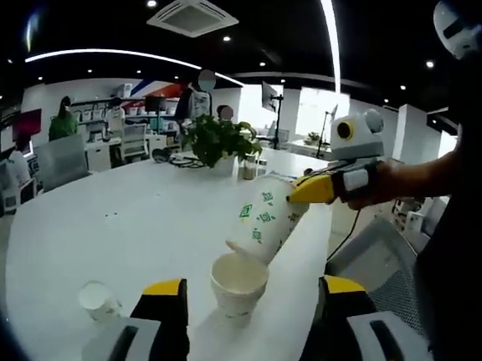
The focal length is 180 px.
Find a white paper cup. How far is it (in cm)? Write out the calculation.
Location: (269, 218)
Edges: (247, 254), (288, 182)
Span in pixels = √((288 - 247)² + (254 - 182)²) = 83 px
Physical span ≈ 8.3 cm
Depth = focal length × physical span / span in pixels = 180 × 8.3 / 83 = 18.0 cm
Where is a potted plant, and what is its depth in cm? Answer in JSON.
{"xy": [215, 139], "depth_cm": 73.0}
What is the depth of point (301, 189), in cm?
17.1
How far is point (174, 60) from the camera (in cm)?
294.2
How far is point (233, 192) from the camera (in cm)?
70.3
